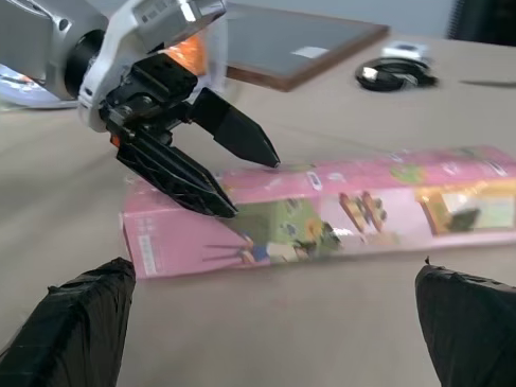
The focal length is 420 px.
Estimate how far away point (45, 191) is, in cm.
37.0
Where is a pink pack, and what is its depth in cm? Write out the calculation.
Location: (465, 196)
Opposite edges: (330, 163), (339, 255)
Apparent span = sqrt((339 - 330)^2 + (255 - 163)^2) = 92 px
Real span: about 6.0 cm
Distance = focal length * real span / apparent span = 420 * 6.0 / 92 = 27.4 cm
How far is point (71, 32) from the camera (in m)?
0.242
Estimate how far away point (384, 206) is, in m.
0.256
